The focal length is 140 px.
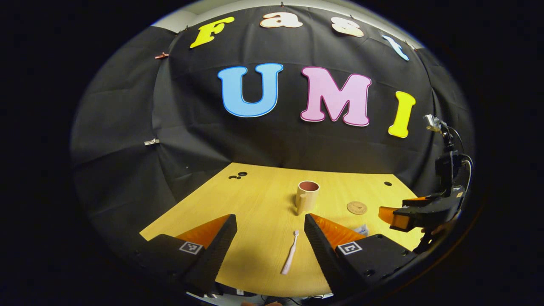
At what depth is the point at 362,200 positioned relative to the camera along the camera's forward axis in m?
0.468

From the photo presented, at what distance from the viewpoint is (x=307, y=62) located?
1.576 ft

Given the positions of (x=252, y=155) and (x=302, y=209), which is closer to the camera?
(x=302, y=209)

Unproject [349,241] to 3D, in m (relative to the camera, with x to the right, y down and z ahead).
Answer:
(0.065, 0.080, 0.078)

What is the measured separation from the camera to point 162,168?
0.681 metres

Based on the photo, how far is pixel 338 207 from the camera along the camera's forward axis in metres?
0.446

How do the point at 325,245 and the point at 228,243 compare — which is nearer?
the point at 325,245

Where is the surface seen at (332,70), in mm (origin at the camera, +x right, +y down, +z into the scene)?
(291, -460, 471)

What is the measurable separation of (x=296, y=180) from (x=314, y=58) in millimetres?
700

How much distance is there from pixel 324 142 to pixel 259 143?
34.3 centimetres

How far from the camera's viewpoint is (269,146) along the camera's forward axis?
73.1 cm

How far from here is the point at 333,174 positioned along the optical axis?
71.0 cm

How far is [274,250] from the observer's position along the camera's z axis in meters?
0.281

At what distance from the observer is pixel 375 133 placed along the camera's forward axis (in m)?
0.571

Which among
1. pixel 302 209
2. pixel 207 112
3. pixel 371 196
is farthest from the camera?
pixel 207 112

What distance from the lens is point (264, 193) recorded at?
547mm

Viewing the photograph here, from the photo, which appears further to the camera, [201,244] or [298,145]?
[298,145]

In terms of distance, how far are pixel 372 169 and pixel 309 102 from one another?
0.605m

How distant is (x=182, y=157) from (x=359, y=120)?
1.039 meters

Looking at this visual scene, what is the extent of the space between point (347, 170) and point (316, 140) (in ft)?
0.943

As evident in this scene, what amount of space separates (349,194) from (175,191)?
103.1 cm

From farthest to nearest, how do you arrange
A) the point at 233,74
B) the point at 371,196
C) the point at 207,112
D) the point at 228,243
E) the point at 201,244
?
the point at 207,112, the point at 233,74, the point at 371,196, the point at 228,243, the point at 201,244

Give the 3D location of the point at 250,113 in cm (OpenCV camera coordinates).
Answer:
(-10.0, -24.5, 63.8)
